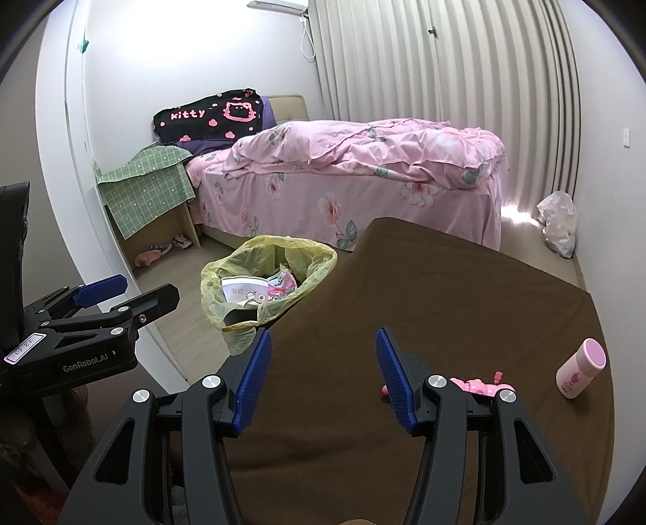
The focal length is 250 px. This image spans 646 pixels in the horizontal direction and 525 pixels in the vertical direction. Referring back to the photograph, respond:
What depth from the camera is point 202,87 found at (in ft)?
5.029

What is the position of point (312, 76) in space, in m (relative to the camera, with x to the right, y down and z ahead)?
(-0.134, -2.313, 2.300)

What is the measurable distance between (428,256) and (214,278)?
0.400 meters

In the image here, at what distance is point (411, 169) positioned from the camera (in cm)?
57.4

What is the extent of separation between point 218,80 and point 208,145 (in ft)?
2.408

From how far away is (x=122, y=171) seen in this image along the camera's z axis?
3.537 feet

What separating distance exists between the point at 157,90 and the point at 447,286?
2.307m

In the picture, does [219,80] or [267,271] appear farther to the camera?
[219,80]

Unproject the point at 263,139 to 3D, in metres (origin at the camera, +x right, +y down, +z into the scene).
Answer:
(-0.242, -0.534, 0.892)

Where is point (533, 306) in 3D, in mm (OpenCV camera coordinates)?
(352, 59, 306)

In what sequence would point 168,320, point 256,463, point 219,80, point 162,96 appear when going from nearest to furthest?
point 256,463, point 168,320, point 162,96, point 219,80

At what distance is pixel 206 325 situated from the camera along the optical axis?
104.6 centimetres

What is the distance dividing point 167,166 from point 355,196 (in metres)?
1.313

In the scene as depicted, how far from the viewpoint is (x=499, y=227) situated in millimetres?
603

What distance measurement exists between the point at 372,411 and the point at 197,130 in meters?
2.117

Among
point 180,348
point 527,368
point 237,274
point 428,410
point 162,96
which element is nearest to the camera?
point 428,410

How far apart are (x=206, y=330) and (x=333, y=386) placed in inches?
38.04

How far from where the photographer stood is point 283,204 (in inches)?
38.36

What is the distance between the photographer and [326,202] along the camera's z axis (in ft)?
2.681

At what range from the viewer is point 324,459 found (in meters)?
0.175

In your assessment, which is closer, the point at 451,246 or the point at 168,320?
the point at 451,246

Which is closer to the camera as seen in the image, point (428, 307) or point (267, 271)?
point (428, 307)

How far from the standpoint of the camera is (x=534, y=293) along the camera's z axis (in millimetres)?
329
